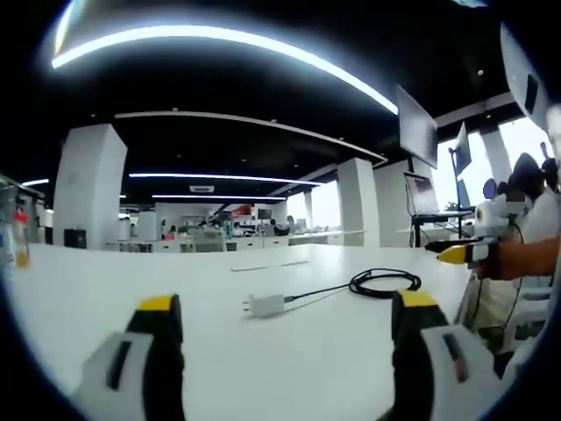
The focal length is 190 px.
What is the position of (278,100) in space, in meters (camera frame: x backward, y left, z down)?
(-2.511, 0.089, -1.694)

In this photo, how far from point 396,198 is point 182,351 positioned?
5.674 m

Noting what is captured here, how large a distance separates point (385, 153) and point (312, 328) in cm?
524.7

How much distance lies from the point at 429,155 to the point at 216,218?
6.247m

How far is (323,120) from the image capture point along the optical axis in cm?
309.7

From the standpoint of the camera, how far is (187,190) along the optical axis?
18.585 feet

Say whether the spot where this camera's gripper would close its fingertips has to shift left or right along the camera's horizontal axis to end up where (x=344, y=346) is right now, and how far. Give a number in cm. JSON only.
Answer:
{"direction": "right", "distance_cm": 7.0}

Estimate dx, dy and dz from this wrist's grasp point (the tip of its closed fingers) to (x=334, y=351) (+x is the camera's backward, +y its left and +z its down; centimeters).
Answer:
(-2.3, -5.6, 10.0)

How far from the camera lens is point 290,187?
6322 mm

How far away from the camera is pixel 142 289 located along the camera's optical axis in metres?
0.303

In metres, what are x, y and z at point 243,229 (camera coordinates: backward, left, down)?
(-6.615, 1.490, 0.723)

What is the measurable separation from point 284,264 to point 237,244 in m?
2.068

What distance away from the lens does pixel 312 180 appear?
6029 mm

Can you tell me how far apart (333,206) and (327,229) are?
774 millimetres

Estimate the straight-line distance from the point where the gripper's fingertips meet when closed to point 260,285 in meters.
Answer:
0.325

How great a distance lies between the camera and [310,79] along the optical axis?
2.102m

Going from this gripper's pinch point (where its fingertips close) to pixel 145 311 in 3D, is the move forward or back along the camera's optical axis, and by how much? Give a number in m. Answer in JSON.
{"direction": "back", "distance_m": 0.062}

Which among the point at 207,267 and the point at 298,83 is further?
the point at 298,83

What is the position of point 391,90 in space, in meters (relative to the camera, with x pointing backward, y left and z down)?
(-2.016, -1.634, -1.805)

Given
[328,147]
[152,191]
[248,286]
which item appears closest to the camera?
[248,286]

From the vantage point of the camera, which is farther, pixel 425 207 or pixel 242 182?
pixel 242 182

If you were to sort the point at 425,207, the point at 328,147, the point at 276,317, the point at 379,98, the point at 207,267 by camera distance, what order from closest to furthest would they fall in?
the point at 276,317
the point at 207,267
the point at 425,207
the point at 379,98
the point at 328,147

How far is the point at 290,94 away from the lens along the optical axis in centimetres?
239.4

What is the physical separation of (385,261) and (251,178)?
206.03 inches

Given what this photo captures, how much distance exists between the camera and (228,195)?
615.8 cm

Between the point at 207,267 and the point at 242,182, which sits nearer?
the point at 207,267

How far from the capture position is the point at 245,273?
549 millimetres
